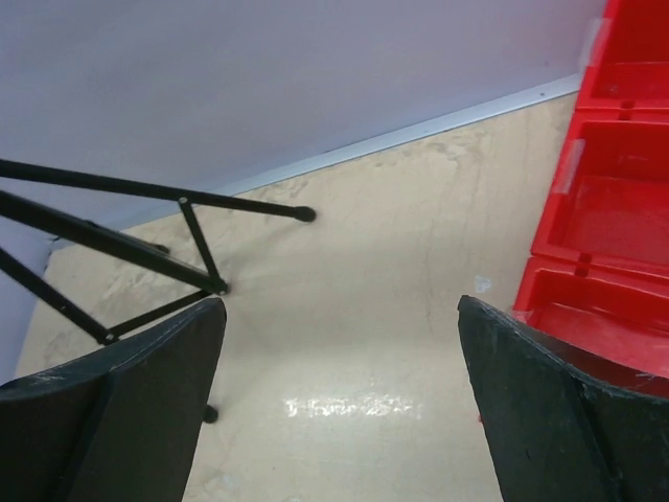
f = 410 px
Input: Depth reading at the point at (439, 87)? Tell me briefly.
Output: 44.0 cm or so.
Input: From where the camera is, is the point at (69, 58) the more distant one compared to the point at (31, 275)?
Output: yes
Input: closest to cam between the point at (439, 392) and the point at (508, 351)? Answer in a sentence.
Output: It's the point at (508, 351).
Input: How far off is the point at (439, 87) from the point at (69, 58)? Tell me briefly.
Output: Best guess: 39.0 cm.
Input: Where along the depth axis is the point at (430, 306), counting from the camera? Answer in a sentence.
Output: It's 39.2 cm away.
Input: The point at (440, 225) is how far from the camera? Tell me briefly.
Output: Estimated at 41.7 cm.
